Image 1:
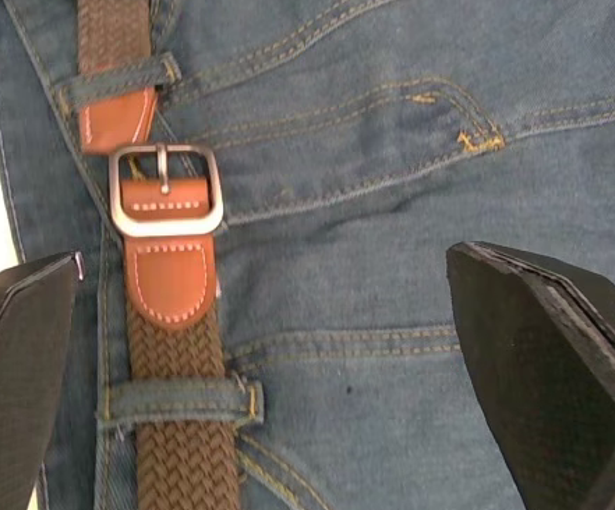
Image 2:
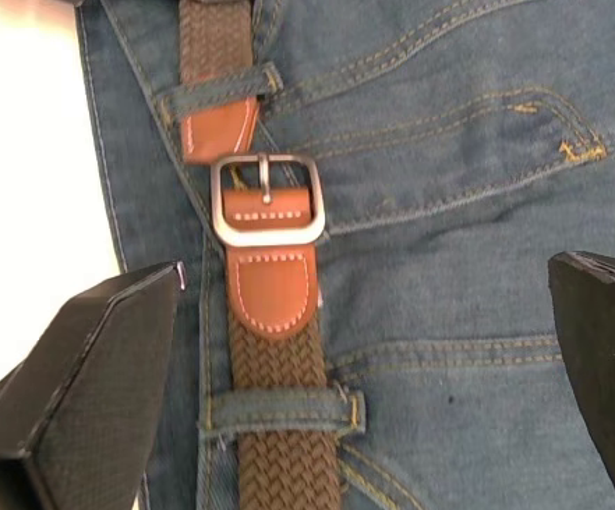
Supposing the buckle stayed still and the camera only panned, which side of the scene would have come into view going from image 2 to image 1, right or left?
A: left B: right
B
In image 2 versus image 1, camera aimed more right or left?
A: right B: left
B
